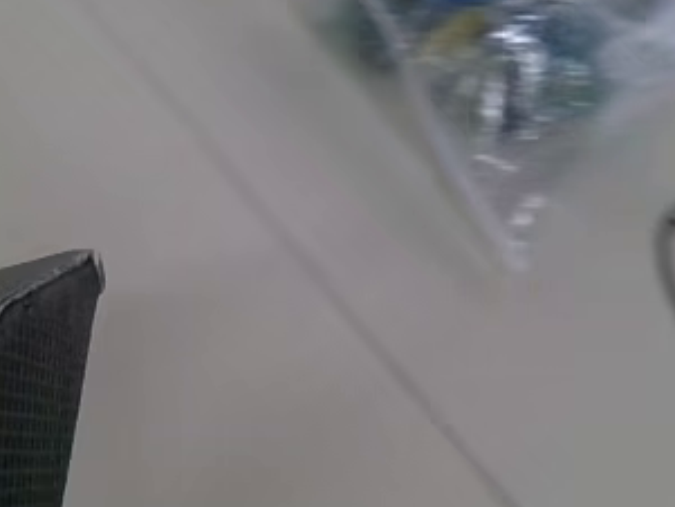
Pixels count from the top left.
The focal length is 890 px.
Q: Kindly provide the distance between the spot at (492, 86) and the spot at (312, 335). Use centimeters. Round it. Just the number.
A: 16
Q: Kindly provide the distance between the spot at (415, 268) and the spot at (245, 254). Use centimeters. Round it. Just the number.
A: 8
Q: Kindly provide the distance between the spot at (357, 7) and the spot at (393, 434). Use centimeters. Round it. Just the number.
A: 23
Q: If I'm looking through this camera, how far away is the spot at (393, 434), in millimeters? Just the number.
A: 343
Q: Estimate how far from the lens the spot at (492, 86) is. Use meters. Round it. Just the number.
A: 0.43
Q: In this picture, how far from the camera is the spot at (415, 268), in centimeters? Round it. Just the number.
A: 41
